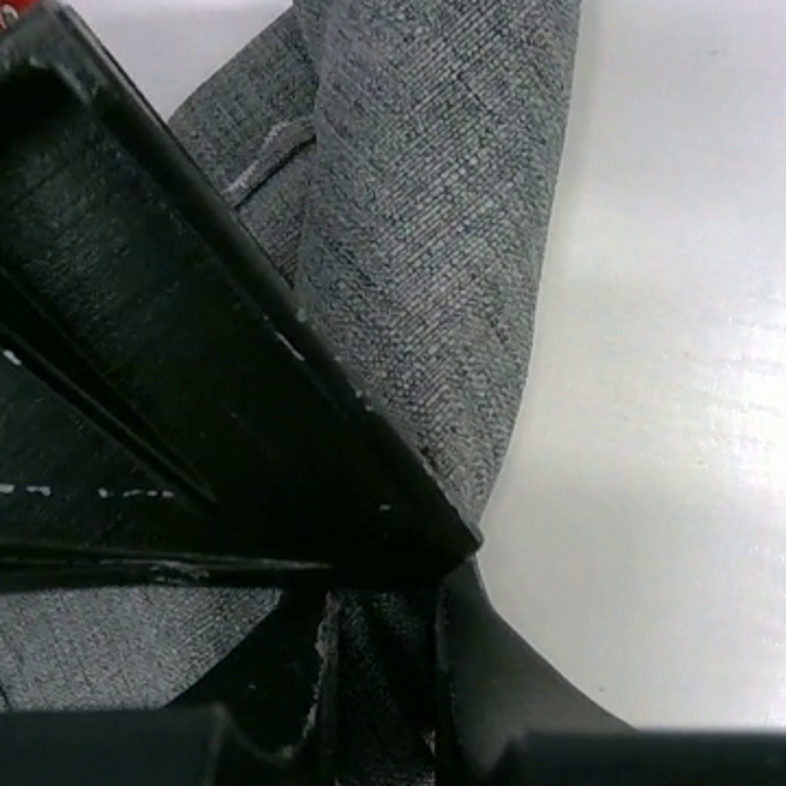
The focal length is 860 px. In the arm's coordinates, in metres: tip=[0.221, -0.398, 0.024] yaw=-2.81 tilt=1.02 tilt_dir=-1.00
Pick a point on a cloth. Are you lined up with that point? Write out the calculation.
Cloth: at (380, 136)
Spot straight below the gripper: (391, 558)
Gap right in the image ≈ 0.005 m
Gap up in the image ≈ 0.067 m
Image right, in the arm's axes = (cos(yaw), sin(yaw)) = (cos(-2.81), sin(-2.81)) = (-0.946, -0.326)
Image up, in the arm's axes = (-sin(yaw), cos(yaw)) = (0.326, -0.946)
Move = gap right × image right + gap up × image up = 0.005 × (-0.946, -0.326) + 0.067 × (0.326, -0.946) = (0.017, -0.065) m
New position = tip + move = (0.221, -0.398) + (0.017, -0.065) = (0.238, -0.463) m
Distance to move = √(0.017² + (-0.065)²) = 0.067 m
Lined up (within 0.02 m)? 0.067 ≥ 0.02, so no
